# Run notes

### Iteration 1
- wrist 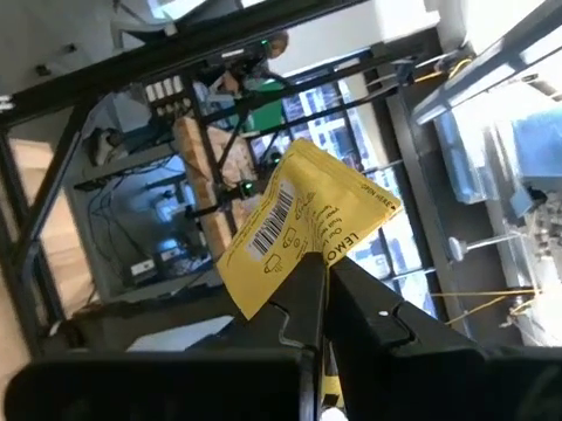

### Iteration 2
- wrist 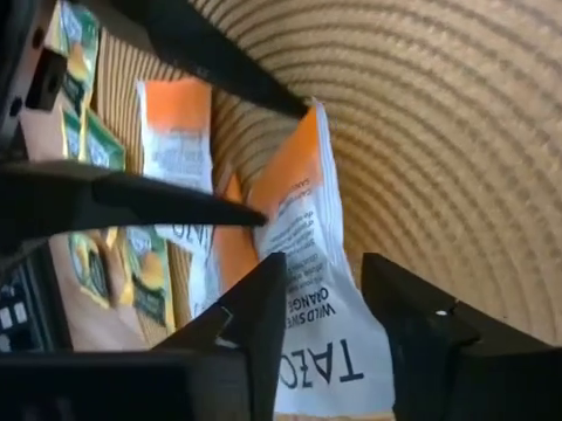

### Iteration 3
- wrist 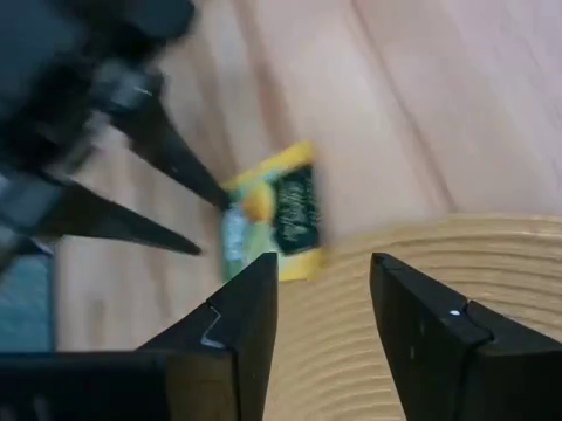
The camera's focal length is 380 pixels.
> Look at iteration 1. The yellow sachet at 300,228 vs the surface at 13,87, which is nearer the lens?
Looks like the yellow sachet at 300,228.
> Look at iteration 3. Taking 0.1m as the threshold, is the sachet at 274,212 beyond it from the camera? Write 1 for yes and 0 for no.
1
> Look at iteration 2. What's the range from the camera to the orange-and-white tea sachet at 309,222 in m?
Roughly 0.11m.
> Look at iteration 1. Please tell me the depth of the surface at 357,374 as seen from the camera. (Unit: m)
It's roughly 0.08m from the lens.
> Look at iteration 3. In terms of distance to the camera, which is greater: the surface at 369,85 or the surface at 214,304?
The surface at 369,85 is further.
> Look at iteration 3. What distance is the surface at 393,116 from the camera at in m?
About 0.17m.
